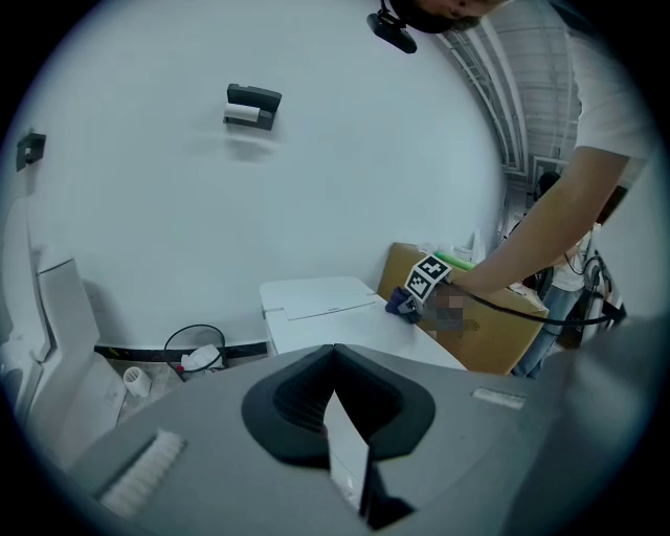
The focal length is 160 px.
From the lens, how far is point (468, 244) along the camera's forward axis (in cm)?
160.7

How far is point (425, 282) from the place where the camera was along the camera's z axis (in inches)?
12.25

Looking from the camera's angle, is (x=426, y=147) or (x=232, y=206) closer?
(x=232, y=206)

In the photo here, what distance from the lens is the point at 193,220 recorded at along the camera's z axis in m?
0.41

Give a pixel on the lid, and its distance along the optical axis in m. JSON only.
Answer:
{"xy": [345, 330], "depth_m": 0.369}

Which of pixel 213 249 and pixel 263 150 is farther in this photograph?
pixel 213 249

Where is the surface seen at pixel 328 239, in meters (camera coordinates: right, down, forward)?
(-0.027, -0.123, 0.686)

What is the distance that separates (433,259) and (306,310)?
341 millimetres

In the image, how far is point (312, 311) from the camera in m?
0.41

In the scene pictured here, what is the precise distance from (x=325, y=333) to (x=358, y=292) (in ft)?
0.80

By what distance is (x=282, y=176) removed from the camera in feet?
1.65

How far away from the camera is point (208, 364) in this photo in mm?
383

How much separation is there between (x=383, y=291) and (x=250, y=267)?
0.76m

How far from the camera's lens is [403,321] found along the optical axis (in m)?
0.44

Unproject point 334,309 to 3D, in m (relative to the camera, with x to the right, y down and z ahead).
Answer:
(0.000, 0.119, 0.437)

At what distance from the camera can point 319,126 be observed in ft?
1.57

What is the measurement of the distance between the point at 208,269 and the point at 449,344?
1043 mm

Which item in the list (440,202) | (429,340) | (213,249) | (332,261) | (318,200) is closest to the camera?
(429,340)
